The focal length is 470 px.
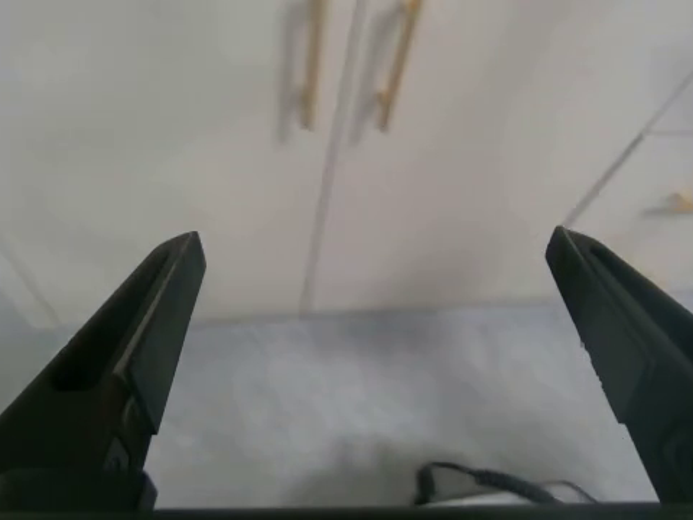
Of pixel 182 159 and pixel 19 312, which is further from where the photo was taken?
pixel 19 312

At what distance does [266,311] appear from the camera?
0.807 m

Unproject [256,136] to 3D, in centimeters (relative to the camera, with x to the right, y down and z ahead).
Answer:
(-9.6, -13.1, 50.2)

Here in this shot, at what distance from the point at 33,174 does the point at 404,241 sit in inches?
18.76

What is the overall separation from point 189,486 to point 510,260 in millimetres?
661

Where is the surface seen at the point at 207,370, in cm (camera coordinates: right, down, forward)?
(-25.9, 20.4, 87.1)

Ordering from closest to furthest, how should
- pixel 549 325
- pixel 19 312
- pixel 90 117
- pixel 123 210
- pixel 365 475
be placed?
pixel 90 117 < pixel 123 210 < pixel 19 312 < pixel 365 475 < pixel 549 325

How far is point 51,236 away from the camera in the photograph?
1.869 feet

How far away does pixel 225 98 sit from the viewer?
0.457 metres

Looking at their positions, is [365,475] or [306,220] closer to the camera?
[306,220]

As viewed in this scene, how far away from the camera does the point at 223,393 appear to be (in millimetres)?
856

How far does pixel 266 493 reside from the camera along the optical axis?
30.82 inches

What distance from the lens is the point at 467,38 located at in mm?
450

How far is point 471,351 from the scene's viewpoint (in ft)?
3.290

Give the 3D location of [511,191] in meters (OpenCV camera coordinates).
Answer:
(0.231, -0.096, 0.666)

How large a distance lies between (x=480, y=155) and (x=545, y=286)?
45.6cm

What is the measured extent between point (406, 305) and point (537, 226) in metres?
0.276

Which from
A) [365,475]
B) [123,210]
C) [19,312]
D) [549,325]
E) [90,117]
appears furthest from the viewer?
[549,325]

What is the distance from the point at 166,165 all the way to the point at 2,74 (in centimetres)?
16.0

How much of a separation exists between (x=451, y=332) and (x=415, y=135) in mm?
579

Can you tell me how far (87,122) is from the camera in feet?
1.481

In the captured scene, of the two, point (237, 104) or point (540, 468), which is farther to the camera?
point (540, 468)

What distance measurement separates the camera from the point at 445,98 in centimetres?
50.7
